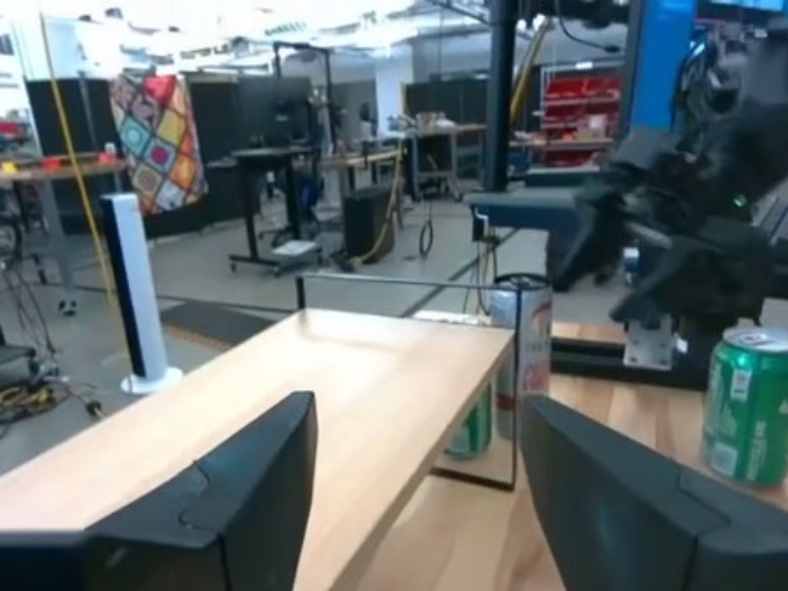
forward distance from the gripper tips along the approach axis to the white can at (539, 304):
38.4 cm
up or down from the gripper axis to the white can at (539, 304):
Down
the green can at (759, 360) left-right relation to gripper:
Right
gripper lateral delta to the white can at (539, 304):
14.2 cm right
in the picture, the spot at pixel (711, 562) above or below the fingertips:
Below
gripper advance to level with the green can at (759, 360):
29.6 cm
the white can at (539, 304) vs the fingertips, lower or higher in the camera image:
Higher
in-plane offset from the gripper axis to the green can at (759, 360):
28.8 cm right and 12.0 cm down
